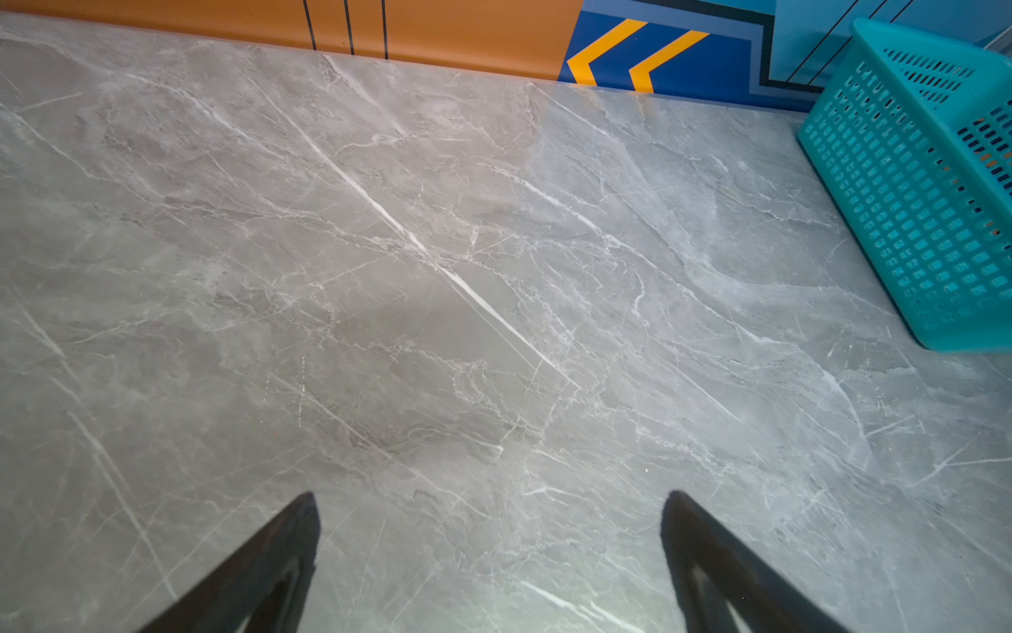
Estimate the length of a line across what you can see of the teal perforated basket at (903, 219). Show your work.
True size ≈ 30.0 cm
Edges: (904, 27), (904, 320)
Apparent size = 320 - 27 = 293 px
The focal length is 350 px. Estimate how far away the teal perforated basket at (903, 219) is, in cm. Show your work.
Depth = focal length × true size / apparent size = 350 × 30.0 / 293 = 35.8 cm
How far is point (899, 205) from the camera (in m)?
0.340
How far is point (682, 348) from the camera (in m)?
0.284
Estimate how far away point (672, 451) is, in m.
0.246
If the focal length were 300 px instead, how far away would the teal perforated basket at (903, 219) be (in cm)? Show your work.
Depth = focal length × true size / apparent size = 300 × 30.0 / 293 = 30.7 cm
